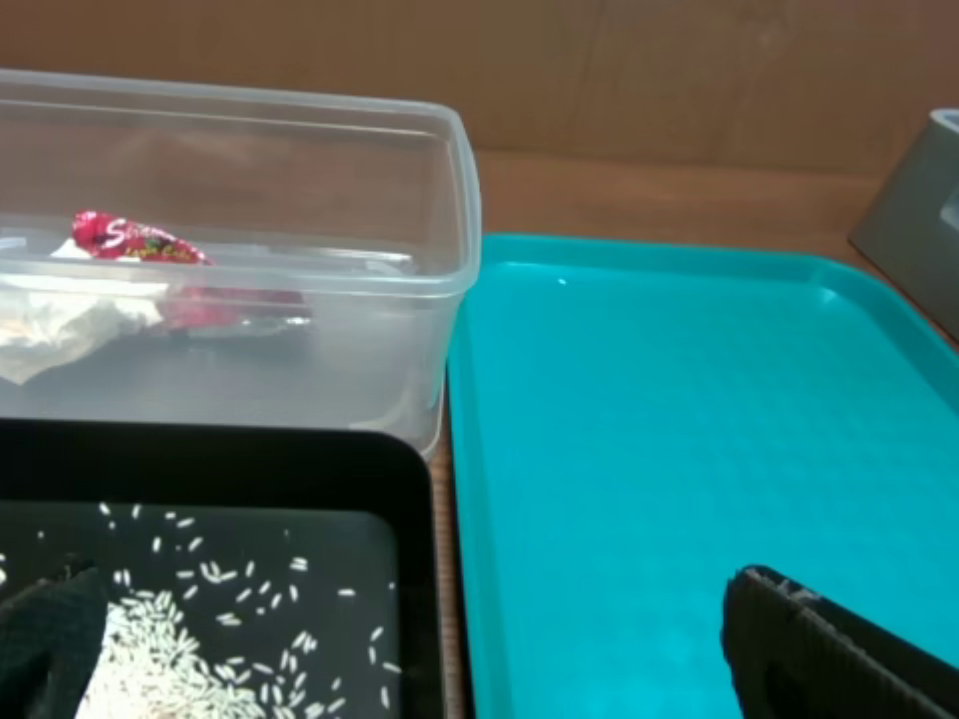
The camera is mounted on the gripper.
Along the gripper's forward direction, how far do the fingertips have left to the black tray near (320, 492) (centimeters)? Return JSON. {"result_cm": 14.8}
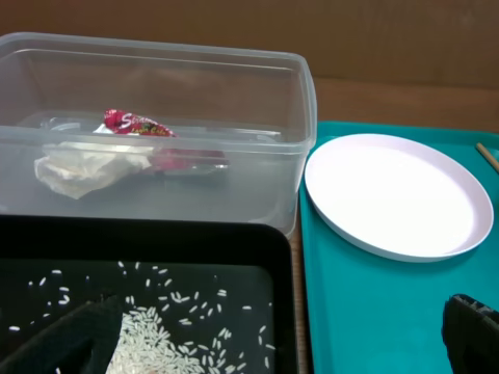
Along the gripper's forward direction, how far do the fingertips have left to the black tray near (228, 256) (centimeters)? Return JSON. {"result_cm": 14.8}
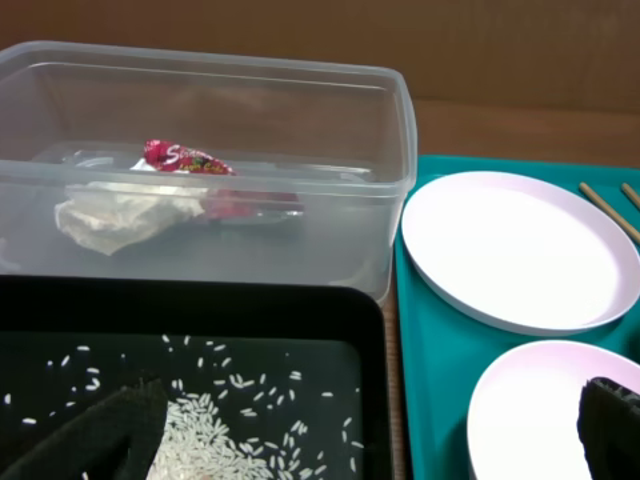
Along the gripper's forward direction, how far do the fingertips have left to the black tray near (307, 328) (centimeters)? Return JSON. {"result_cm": 14.8}
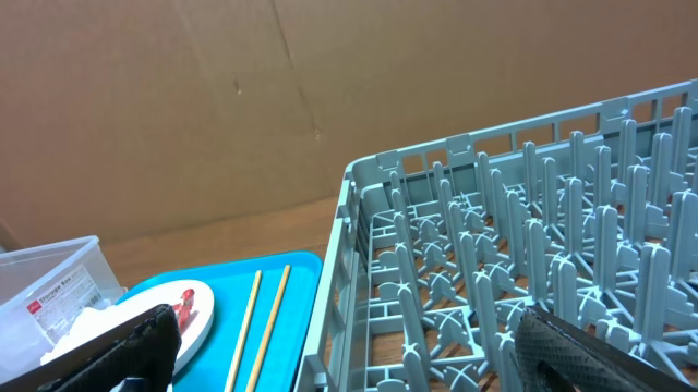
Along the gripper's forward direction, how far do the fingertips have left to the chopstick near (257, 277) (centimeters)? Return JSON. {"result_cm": 30.2}
